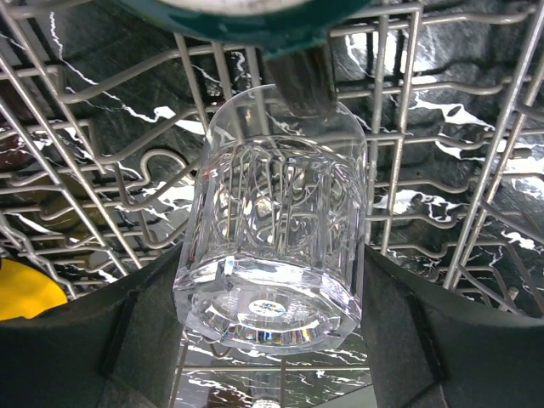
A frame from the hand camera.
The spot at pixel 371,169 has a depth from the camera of 18.7 centimeters.
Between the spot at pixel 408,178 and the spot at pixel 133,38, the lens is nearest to the spot at pixel 133,38.
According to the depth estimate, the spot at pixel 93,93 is 12.6 centimeters from the camera.
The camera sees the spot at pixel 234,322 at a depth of 11.8 centimeters.
